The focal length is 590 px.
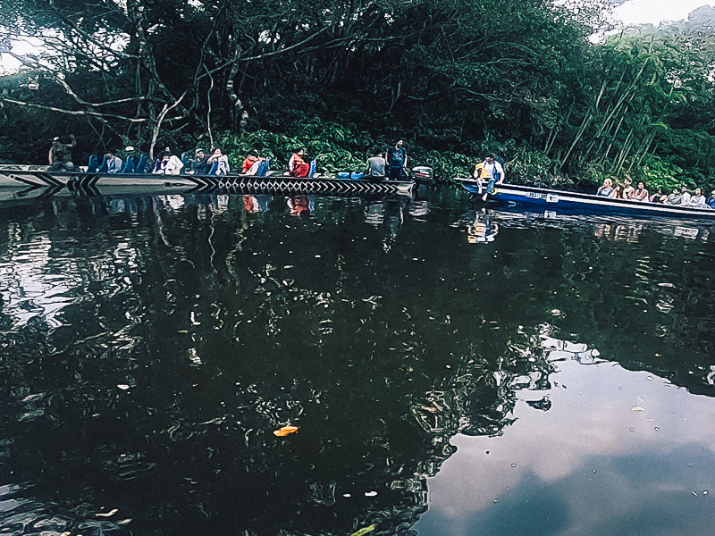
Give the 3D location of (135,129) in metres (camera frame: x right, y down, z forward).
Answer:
(-10.76, -6.69, 28.48)

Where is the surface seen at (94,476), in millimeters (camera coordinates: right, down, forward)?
(-1656, 1313, 3701)

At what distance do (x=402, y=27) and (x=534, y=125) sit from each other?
9087 mm

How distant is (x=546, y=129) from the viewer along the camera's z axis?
3312cm

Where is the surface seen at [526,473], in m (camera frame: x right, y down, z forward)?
(1.15, 1.40, 4.00)

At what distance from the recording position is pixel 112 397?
4688 millimetres

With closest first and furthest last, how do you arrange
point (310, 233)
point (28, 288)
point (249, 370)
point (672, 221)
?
point (249, 370), point (28, 288), point (310, 233), point (672, 221)

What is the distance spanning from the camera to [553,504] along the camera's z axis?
369 cm

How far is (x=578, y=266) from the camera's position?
10570mm

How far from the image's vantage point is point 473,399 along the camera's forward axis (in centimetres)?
508

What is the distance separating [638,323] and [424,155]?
2611cm

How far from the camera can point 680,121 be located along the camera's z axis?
119ft

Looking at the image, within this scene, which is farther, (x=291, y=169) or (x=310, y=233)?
(x=291, y=169)

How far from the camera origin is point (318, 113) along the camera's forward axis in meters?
30.6

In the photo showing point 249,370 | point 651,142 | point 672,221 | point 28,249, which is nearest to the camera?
point 249,370

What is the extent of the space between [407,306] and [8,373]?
14.3 ft

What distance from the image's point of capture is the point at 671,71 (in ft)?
103

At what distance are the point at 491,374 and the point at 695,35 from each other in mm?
34088

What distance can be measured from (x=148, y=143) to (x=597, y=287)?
75.1ft

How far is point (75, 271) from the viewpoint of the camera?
28.0ft

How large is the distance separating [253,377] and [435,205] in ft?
53.9

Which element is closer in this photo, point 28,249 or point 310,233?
point 28,249

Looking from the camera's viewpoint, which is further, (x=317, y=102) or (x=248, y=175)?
(x=317, y=102)
